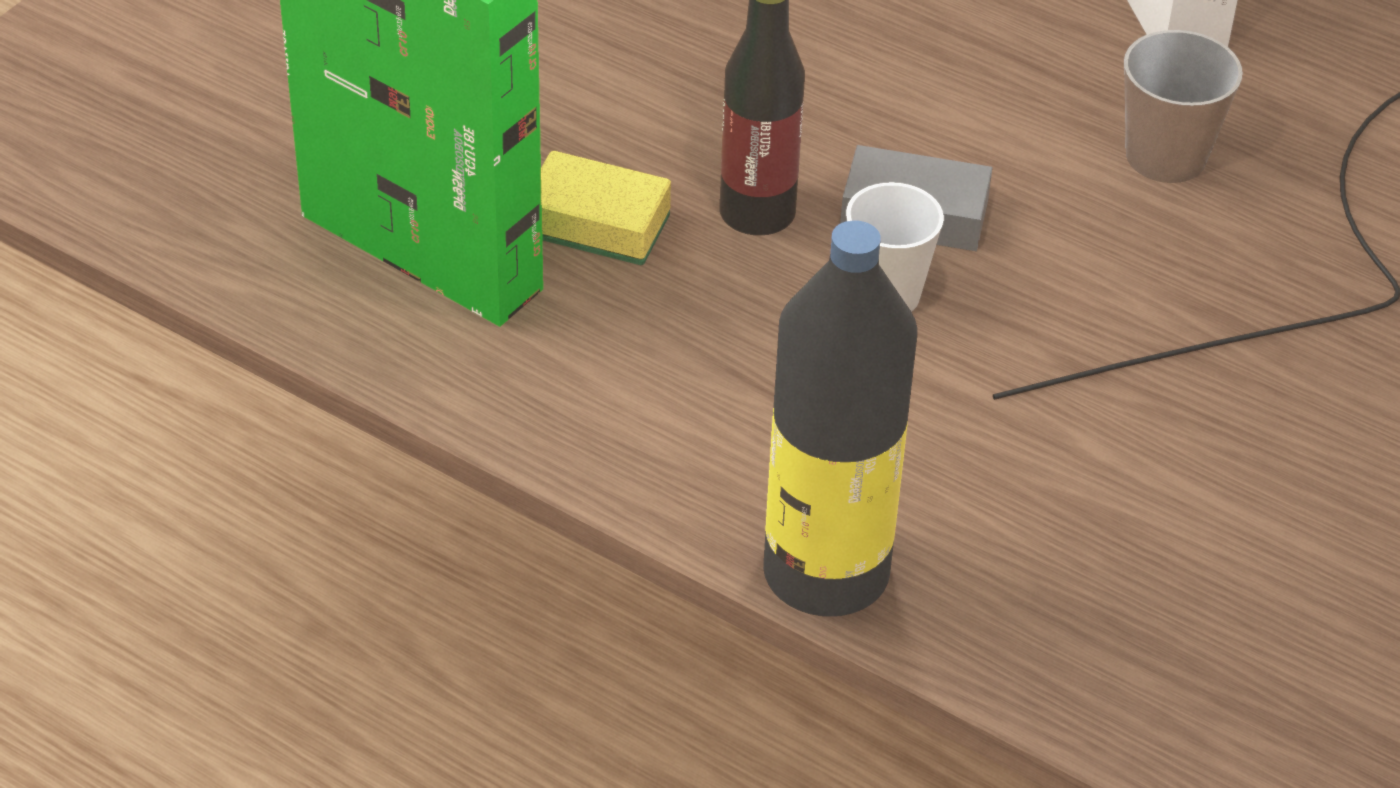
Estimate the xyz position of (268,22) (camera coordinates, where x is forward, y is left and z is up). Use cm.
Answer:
(234.4, 36.0, 31.0)

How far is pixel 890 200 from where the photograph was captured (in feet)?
6.915

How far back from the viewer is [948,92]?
2304 mm

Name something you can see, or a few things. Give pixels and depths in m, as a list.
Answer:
- bottle (839, 431): 1.783 m

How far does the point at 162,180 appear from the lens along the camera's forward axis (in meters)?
2.204

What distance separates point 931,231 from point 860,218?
5.4cm

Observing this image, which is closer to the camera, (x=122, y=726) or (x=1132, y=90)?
(x=1132, y=90)

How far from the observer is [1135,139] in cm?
221.6

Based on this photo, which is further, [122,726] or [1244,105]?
[122,726]

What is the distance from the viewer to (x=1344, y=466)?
79.69 inches

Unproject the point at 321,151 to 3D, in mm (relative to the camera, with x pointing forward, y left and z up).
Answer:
(2109, 284, 182)

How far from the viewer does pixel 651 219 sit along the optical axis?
7.010 feet

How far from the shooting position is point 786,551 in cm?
188.5

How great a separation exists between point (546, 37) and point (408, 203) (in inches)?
12.47

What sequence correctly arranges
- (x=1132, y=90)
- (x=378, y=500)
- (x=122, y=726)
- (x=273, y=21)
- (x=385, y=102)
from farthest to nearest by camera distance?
(x=378, y=500) → (x=122, y=726) → (x=273, y=21) → (x=1132, y=90) → (x=385, y=102)

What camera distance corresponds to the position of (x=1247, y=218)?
220.6cm

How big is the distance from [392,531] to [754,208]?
832 millimetres

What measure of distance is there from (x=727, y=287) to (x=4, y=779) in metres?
0.943
